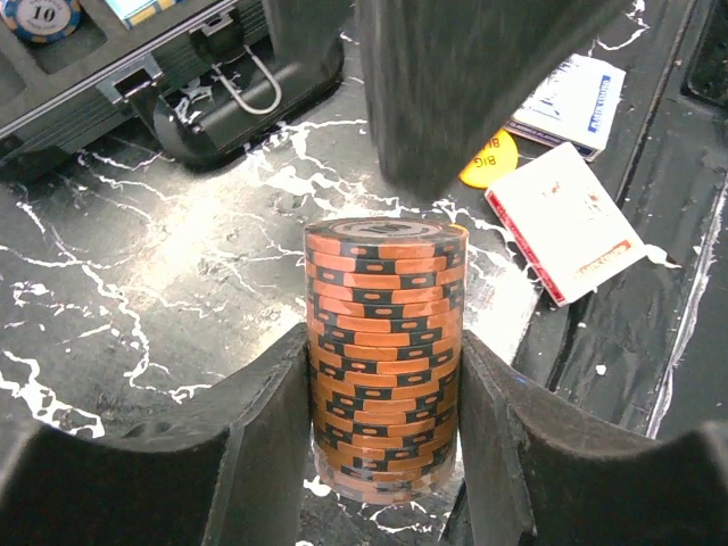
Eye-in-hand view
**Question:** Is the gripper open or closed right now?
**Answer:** Closed around an object

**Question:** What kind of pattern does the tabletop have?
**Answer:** It has a dark marble pattern with white veins running through it.

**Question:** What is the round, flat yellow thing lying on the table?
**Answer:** It looks like a yellow dealer-style button or token with dark lettering on it.

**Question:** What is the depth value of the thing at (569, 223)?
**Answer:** 0.314m

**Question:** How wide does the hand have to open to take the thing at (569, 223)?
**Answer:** 0.069m

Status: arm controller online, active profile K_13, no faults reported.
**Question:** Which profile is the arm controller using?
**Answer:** The arm controller is using profile K_13.

